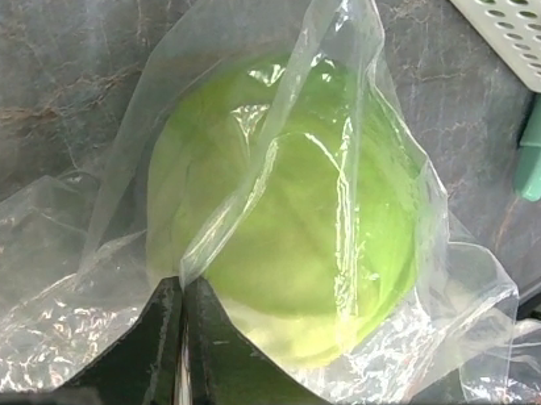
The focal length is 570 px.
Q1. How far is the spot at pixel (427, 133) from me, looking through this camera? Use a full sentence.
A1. The depth of the spot at pixel (427, 133) is 33.9 cm.

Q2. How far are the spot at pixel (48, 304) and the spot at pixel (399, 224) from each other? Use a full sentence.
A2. A string stretched from the spot at pixel (48, 304) to the spot at pixel (399, 224) would measure 11.3 cm.

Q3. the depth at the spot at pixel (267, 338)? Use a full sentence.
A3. In this image, the depth of the spot at pixel (267, 338) is roughly 15.2 cm.

